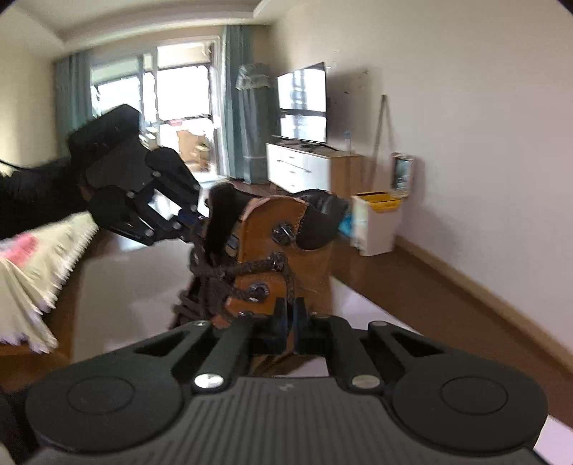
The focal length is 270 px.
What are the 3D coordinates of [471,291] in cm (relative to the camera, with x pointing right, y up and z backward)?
(108.6, -27.9, -129.2)

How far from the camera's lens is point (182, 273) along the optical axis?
1.418 ft

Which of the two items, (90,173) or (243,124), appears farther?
(243,124)

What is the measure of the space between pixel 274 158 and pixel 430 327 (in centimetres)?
237.3

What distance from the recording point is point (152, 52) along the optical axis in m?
2.614

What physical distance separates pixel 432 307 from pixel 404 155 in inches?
37.99

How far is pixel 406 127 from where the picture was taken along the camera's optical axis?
1.490 meters

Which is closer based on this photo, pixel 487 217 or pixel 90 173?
pixel 90 173

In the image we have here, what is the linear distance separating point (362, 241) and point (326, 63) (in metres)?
1.681

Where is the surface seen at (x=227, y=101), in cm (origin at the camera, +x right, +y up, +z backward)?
(-83.4, 194.1, -317.1)

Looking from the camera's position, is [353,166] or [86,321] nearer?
[86,321]

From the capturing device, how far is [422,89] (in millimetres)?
1264

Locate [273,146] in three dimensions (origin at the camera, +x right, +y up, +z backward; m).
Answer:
(-0.174, 1.084, -2.817)

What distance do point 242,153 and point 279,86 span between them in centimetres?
117.3

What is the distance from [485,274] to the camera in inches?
46.68

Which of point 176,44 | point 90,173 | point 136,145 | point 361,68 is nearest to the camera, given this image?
point 90,173

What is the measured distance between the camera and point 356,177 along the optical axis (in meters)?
2.025

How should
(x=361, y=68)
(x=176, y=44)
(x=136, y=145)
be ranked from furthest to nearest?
(x=176, y=44) > (x=361, y=68) > (x=136, y=145)

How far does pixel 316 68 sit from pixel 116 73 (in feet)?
9.977

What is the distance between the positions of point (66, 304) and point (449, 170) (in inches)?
98.60

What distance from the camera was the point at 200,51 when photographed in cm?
343.8

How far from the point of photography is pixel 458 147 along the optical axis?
117.2cm

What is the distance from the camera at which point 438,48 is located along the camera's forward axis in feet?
3.361
